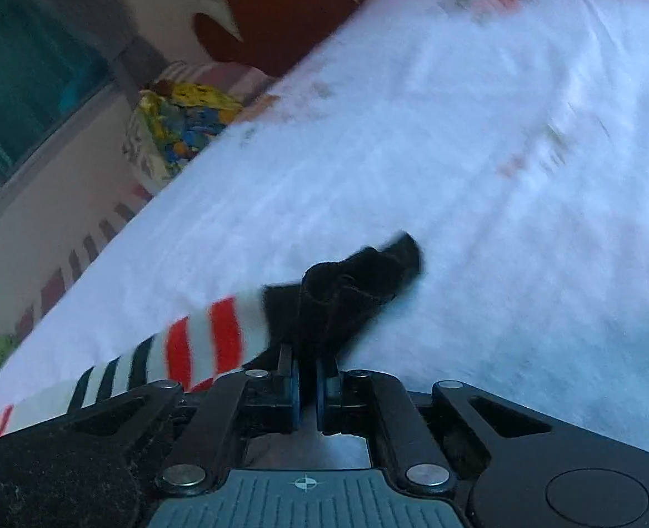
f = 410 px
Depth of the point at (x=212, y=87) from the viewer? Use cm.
111.7 centimetres
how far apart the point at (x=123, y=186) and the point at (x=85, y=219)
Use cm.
22.3 centimetres
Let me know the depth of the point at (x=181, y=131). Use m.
1.145 metres
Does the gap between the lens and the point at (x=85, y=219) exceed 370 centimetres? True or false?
false
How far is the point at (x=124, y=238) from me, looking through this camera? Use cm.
40.0 centimetres
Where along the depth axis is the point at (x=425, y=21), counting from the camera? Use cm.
32.9 centimetres
